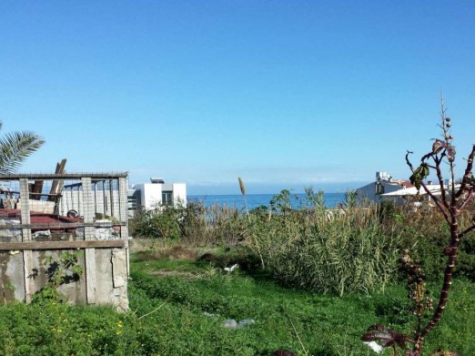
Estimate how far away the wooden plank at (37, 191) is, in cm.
1011.7
